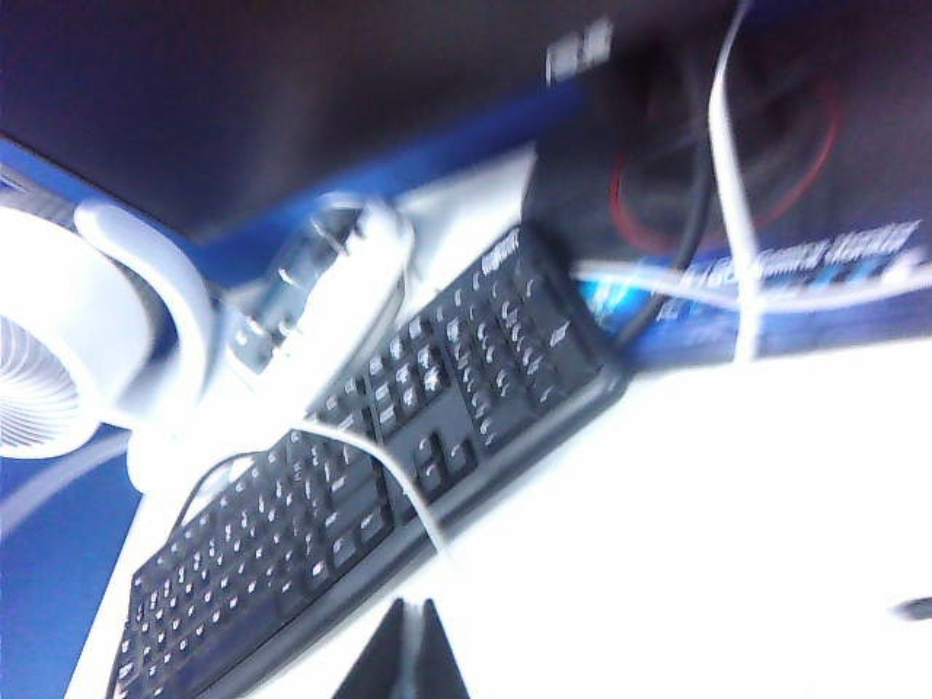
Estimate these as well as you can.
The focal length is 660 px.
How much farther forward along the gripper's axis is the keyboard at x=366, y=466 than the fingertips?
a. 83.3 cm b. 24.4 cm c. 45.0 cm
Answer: b
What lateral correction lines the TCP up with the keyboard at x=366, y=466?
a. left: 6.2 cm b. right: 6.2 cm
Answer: a
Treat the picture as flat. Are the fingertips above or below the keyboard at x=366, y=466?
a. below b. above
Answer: a
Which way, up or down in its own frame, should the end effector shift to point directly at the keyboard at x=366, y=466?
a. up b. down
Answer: b
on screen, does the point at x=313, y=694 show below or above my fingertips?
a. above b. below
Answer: b
